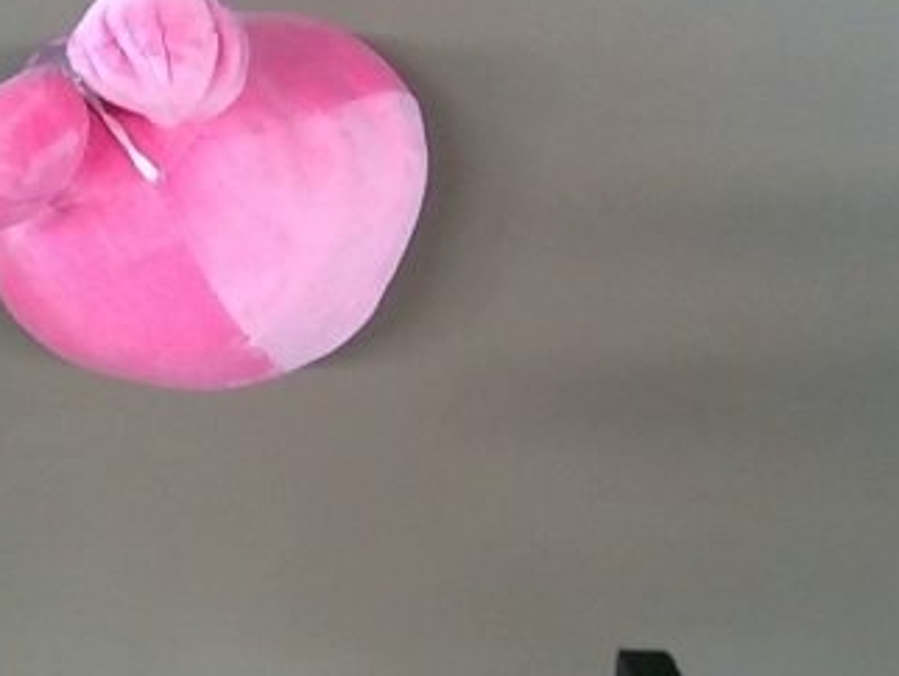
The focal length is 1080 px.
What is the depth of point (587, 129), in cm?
51.8
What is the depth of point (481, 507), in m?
0.574
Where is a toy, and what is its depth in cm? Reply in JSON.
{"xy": [191, 188], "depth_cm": 36.8}
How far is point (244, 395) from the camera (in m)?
0.553
